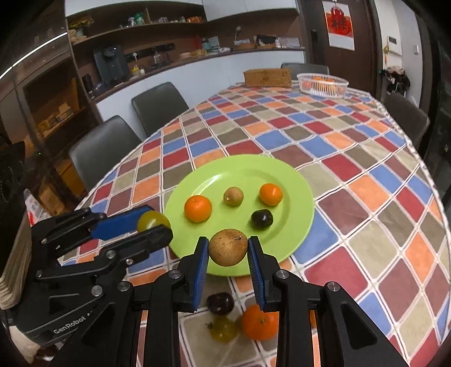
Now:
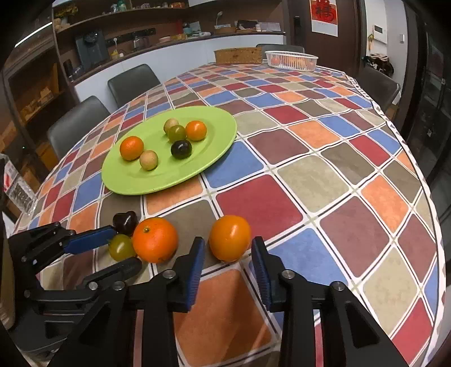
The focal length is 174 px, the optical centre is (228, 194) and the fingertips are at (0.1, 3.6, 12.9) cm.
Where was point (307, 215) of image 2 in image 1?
[370, 281]
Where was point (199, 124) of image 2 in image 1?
[276, 189]
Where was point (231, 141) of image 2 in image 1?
[313, 215]
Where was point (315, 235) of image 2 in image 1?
[375, 297]
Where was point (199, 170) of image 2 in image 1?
[290, 253]
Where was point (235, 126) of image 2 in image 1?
[310, 193]
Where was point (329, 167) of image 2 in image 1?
[384, 232]
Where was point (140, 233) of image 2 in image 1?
[252, 322]
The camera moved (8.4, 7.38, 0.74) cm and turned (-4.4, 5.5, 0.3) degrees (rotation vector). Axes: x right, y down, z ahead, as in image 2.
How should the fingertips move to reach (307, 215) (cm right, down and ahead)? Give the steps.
In image 1: (370, 281)
Lens distortion: too large to triangulate
Depth by eye ≈ 15.4 cm
Right of the camera ≈ 7.6 cm
Down from the camera ≈ 2.0 cm
From the fingertips = (right, down, depth) - fingertips = (7.6, 2.0, 15.4) - (0.1, 3.6, 12.9) = (7.5, -1.6, 2.5) cm
Is that point where the fingertips would close? no
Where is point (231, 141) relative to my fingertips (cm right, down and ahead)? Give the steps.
In image 1: (313, 215)
Lens distortion: too large to triangulate
Depth by eye ≈ 20.7 cm
Right of the camera ≈ 0.4 cm
Down from the camera ≈ -6.5 cm
From the fingertips = (right, down, depth) - fingertips = (0.4, -6.5, 20.7) - (0.1, 3.6, 12.9) = (0.3, -10.1, 7.8) cm
Is that point where the fingertips would close? no
